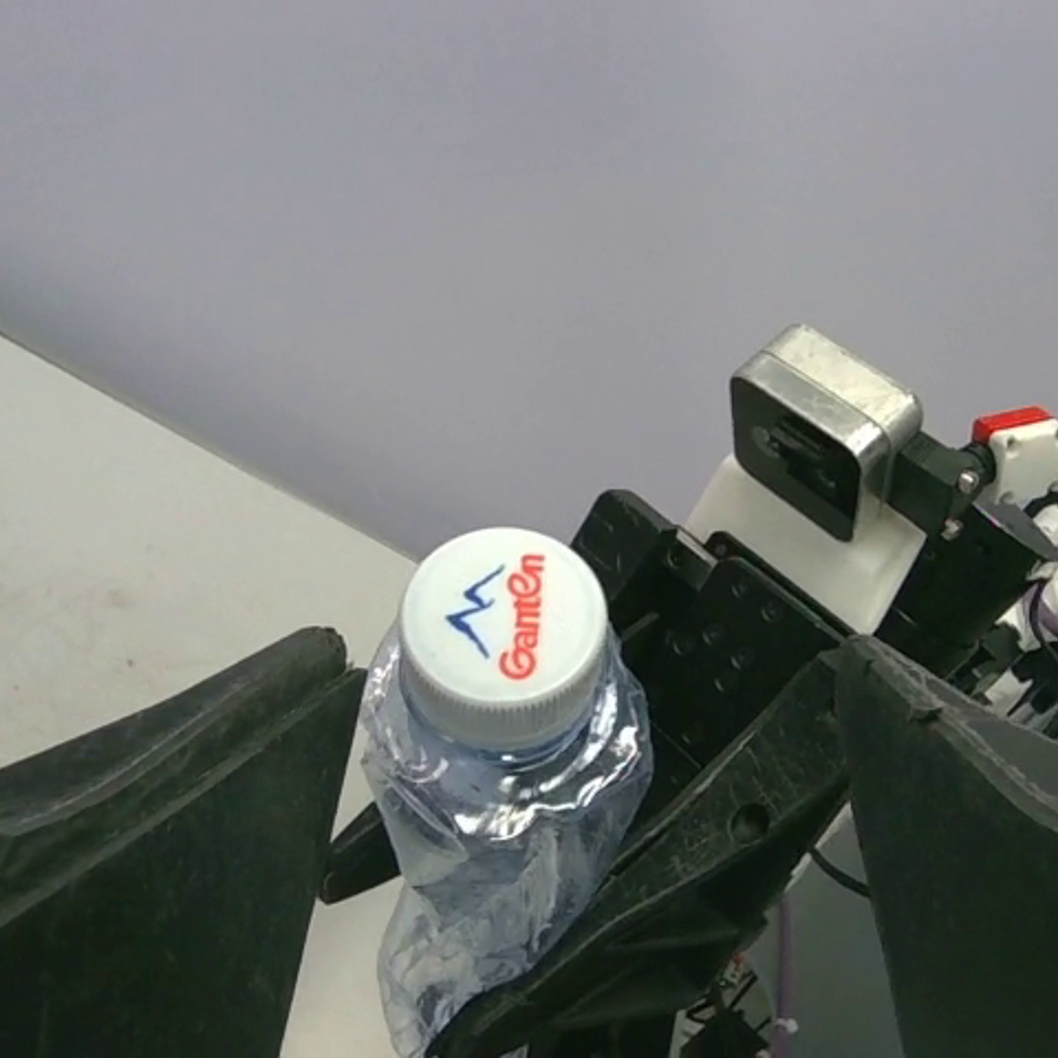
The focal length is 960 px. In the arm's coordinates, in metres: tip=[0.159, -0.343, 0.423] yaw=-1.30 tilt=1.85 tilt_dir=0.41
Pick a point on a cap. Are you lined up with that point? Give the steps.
Cap: at (505, 600)
Spot straight below the gripper: (588, 649)
Gap right in the picture ≈ -0.015 m
Gap up in the picture ≈ 0.002 m
Picture right, in the arm's axes = (cos(yaw), sin(yaw)) = (cos(-1.30), sin(-1.30)) = (0.267, -0.964)
Picture up, in the arm's axes = (-sin(yaw), cos(yaw)) = (0.964, 0.267)
Move = gap right · picture right + gap up · picture up = -0.015 · (0.267, -0.964) + 0.002 · (0.964, 0.267) = (-0.002, 0.015) m
Target = tip + move = (0.159, -0.343) + (-0.002, 0.015) = (0.157, -0.328) m
Length of the move = √((-0.002)² + 0.015²) = 0.015 m
Lined up (within 0.02 m)? 0.015 < 0.02, so yes
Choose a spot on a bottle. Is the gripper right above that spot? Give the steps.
Bottle: at (505, 726)
Spot straight below the gripper: (588, 649)
Gap right in the picture ≈ -0.008 m
Gap up in the picture ≈ -0.011 m
Picture right, in the arm's axes = (cos(yaw), sin(yaw)) = (cos(-1.30), sin(-1.30)) = (0.267, -0.964)
Picture up, in the arm's axes = (-sin(yaw), cos(yaw)) = (0.964, 0.267)
Move = gap right · picture right + gap up · picture up = -0.008 · (0.267, -0.964) + (-0.011) · (0.964, 0.267) = (-0.013, 0.005) m
Target = tip + move = (0.159, -0.343) + (-0.013, 0.005) = (0.146, -0.338) m
Length of the move = √((-0.013)² + 0.005²) = 0.014 m
Lined up (within 0.02 m)? 0.014 < 0.02, so yes
